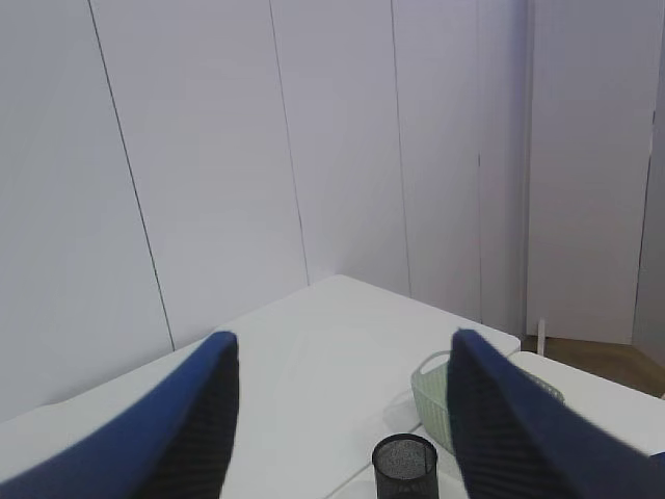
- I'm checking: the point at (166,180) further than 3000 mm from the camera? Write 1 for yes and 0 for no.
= 0
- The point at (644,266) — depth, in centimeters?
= 187.4
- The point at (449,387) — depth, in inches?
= 4.6
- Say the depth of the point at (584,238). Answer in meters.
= 1.950
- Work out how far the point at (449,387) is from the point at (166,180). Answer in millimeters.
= 1078
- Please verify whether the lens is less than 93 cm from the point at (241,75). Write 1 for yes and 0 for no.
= 0
